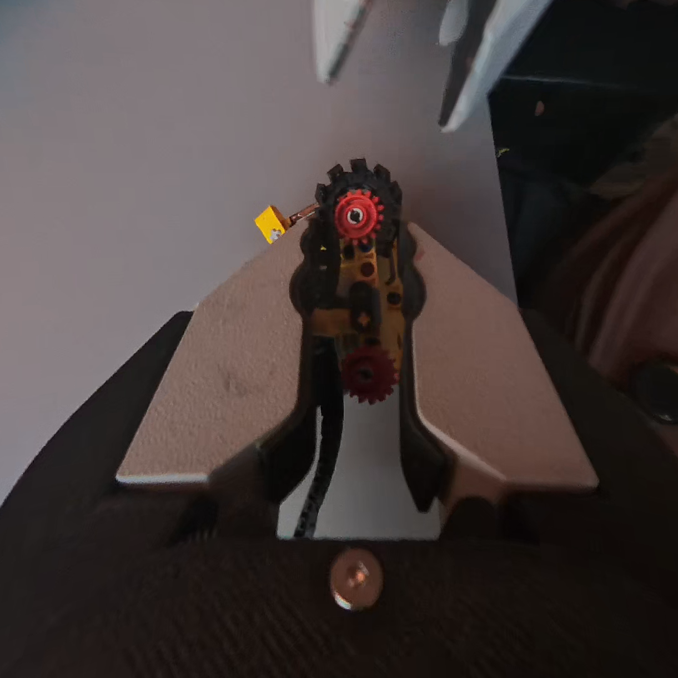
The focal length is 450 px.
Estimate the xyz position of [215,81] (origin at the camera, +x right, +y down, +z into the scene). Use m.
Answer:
(-0.066, -0.140, 0.226)

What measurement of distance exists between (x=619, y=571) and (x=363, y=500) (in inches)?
5.56

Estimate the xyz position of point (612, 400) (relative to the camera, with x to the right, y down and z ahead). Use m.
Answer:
(0.046, 0.010, 0.076)

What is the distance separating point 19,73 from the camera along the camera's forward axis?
0.730 ft

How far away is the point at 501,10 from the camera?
0.105 metres

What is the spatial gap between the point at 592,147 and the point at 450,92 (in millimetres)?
354

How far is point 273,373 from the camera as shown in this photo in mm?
83

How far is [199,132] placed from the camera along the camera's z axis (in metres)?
0.220

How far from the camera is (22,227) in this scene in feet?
0.682

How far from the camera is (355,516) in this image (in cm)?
19.2

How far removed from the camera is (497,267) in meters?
0.212

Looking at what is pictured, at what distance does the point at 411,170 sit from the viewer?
0.220 meters

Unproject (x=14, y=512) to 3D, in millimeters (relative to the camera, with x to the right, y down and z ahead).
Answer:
(-43, 22, 66)

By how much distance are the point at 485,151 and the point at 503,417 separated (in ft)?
0.640

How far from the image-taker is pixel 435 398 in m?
0.077

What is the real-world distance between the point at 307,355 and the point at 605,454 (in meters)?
0.051
